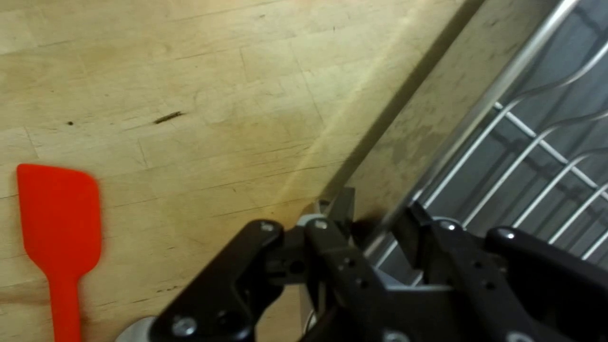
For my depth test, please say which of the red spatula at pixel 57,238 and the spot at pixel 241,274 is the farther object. The red spatula at pixel 57,238 is further.
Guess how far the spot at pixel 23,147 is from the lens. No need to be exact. It's 24 centimetres away.
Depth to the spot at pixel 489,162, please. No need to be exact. 25 centimetres.
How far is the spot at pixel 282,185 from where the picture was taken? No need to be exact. It's 27 centimetres away.
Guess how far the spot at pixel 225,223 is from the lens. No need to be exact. Looks like 27 centimetres.
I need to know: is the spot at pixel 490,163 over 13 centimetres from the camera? yes
